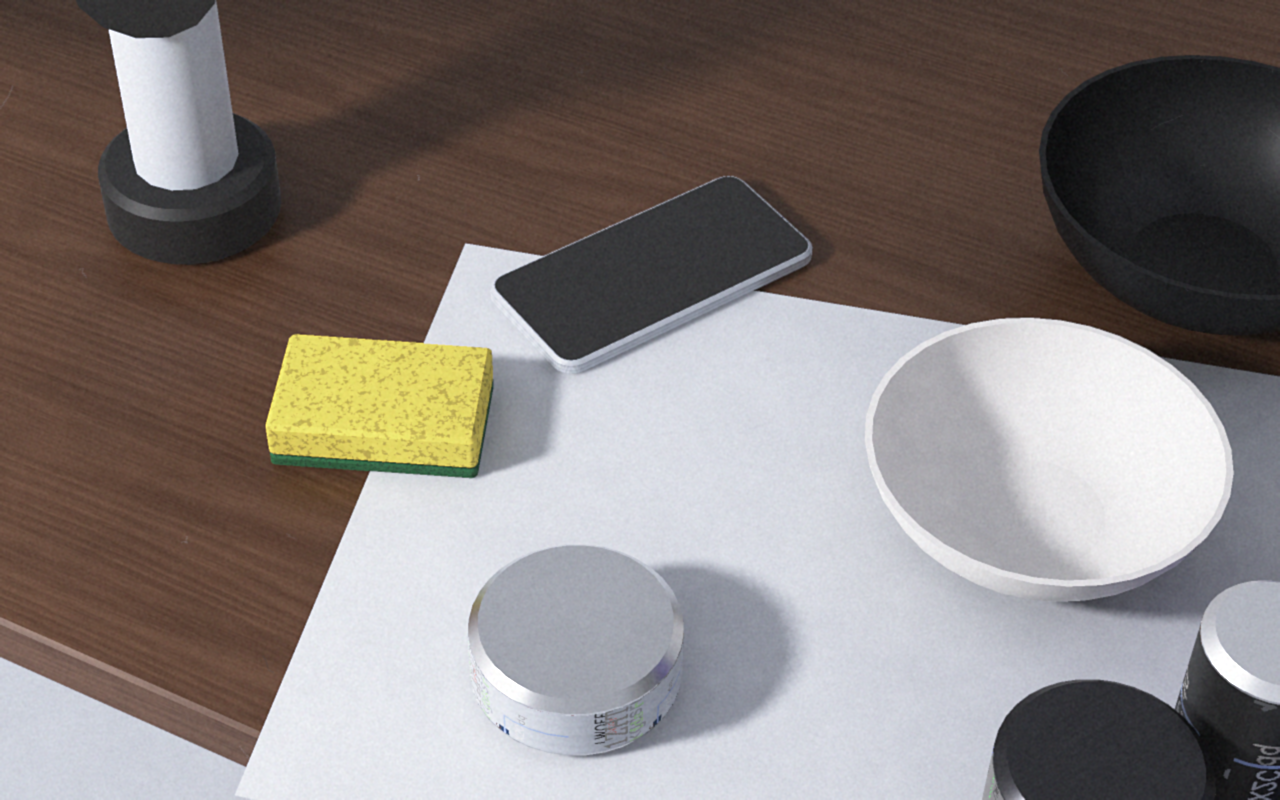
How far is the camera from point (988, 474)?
0.988 metres

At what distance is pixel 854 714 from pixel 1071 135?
1.109ft

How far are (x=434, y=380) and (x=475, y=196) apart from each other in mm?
155

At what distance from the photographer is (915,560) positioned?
0.959 m

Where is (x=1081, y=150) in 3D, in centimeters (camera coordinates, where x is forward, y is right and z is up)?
(109.8, 21.4, 12.1)

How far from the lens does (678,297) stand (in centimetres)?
105.7

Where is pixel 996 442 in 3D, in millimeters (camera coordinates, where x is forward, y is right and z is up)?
(1000, 157, -19)

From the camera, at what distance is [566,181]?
1.128m

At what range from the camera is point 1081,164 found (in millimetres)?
1098

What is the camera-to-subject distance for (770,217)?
43.21 inches

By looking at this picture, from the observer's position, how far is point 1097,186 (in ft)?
3.620

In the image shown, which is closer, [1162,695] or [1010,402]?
[1162,695]

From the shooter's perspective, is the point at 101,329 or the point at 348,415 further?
the point at 101,329

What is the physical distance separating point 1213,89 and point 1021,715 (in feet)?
1.501

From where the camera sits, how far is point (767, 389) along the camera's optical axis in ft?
3.372

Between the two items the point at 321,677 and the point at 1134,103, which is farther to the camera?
the point at 1134,103

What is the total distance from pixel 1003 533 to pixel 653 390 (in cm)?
17.2

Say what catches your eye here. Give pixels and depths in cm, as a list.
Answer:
- bowl [1047,458]: 99.5 cm
- phone [649,273]: 106.8 cm
